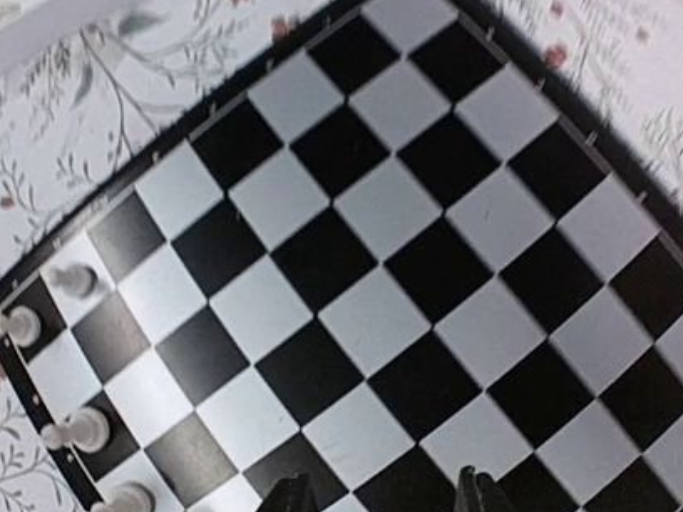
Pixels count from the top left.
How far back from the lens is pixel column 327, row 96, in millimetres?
234

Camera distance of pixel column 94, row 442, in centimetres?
21.9

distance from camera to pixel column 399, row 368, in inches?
8.4

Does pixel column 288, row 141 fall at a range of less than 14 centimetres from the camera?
No.

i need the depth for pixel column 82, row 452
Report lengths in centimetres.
22.8

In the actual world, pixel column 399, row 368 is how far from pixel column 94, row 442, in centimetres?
13.2

